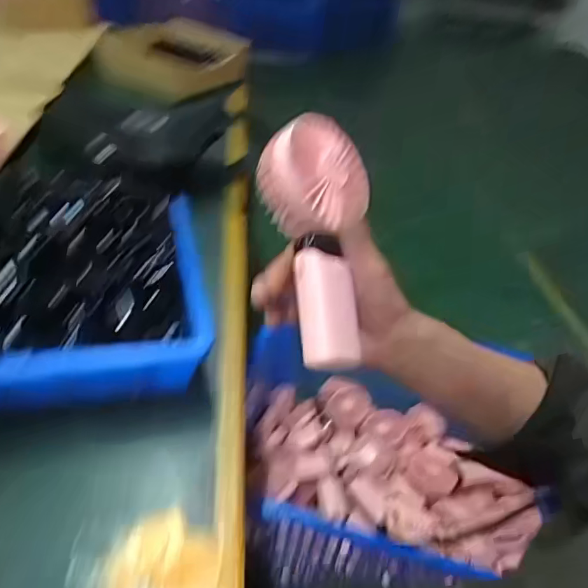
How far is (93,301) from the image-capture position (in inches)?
17.38

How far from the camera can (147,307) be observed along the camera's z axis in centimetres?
44.2

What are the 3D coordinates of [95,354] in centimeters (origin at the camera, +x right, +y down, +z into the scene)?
(-15.2, 4.6, 38.3)

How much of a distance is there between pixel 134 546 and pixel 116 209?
29.8 centimetres

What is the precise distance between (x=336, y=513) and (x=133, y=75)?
0.890 m

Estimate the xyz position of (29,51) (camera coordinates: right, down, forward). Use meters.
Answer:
(-0.535, -0.492, 1.010)

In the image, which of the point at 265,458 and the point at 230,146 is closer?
the point at 230,146

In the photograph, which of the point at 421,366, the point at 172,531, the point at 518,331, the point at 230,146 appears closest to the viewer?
the point at 172,531

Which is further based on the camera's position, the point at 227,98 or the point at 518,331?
the point at 518,331

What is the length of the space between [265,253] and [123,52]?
0.564 meters

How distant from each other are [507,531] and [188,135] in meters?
0.860

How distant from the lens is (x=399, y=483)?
0.934 m

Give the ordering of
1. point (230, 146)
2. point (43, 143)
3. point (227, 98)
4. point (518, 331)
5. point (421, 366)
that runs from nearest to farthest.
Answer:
point (421, 366) < point (43, 143) < point (230, 146) < point (227, 98) < point (518, 331)

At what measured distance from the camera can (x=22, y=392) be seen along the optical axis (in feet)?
1.221

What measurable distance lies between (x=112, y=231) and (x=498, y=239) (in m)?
1.826

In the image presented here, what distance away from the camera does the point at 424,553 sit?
0.681 m

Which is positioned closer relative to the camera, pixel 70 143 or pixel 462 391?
pixel 462 391

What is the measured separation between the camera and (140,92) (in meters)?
0.995

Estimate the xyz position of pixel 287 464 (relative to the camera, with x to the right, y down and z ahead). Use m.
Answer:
(-0.014, 0.358, 1.048)

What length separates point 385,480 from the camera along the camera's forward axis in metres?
0.923

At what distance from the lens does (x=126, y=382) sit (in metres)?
0.401

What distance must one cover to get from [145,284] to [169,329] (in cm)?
4.6

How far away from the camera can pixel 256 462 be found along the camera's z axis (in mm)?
1041
